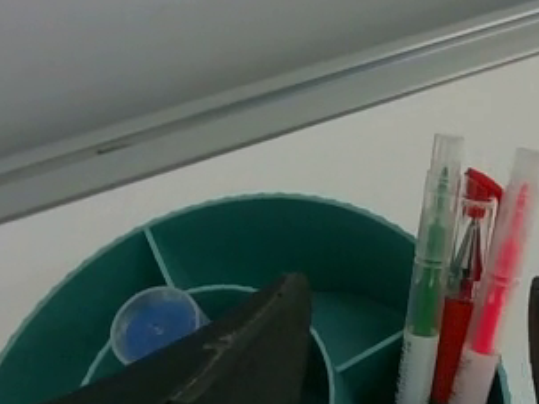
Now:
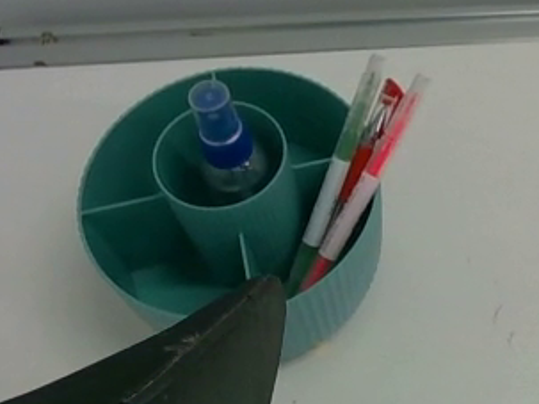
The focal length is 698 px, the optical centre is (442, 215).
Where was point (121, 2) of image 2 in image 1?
out of view
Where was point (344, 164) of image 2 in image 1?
[429, 342]
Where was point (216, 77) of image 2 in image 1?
[153, 234]
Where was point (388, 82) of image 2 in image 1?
[471, 177]
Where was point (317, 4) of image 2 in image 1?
[262, 67]
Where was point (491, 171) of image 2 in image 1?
out of view
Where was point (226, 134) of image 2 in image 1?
hidden
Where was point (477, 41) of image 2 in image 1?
[497, 64]
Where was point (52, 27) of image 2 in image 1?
out of view
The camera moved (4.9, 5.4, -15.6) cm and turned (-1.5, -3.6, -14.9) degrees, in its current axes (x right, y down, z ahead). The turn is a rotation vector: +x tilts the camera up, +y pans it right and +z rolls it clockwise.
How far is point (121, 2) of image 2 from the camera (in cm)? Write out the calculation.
In image 1: out of view, so can't triangulate
Estimated depth ≈ 54.7 cm
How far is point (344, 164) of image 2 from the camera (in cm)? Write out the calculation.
In image 1: (429, 342)
Lens distortion: small
Without the rotation = (429, 342) rotated by (1.5, 3.6, 14.9) degrees = (443, 321)
Shift in y = 321 − 164 = 157 px
Pixels from centre = 321 − 215 = 106 px
Depth = (focal length × move down − pixels from centre × move ahead) ÷ shift = (698 × 5.4 − 106 × (-15.6)) ÷ 157 = (3769.2 − (-1653.6)) ÷ 157 = 5422.8 ÷ 157 = 34.5 cm
